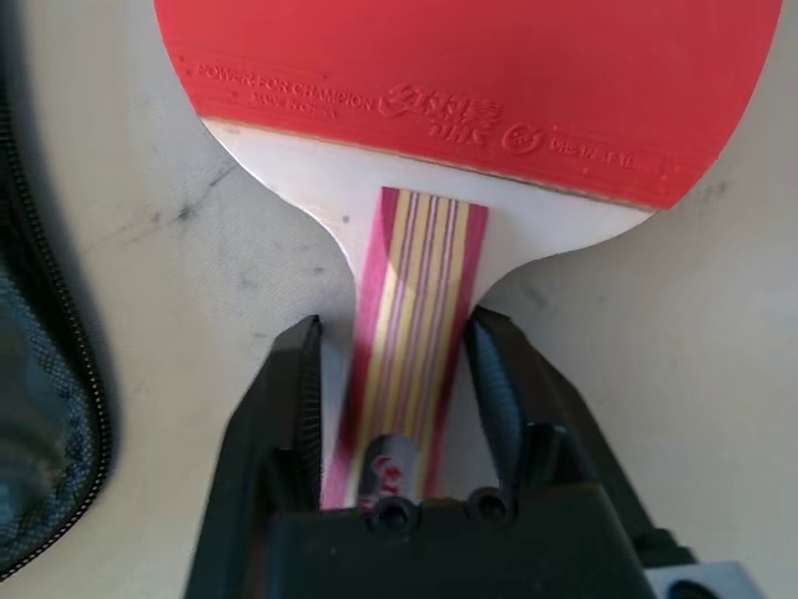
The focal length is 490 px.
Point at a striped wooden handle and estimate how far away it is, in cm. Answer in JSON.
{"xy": [414, 302], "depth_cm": 11.4}
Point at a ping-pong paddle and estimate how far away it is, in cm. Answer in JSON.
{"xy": [530, 111], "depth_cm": 10.5}
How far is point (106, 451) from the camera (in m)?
0.138
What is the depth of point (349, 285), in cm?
13.4
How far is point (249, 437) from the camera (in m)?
0.084
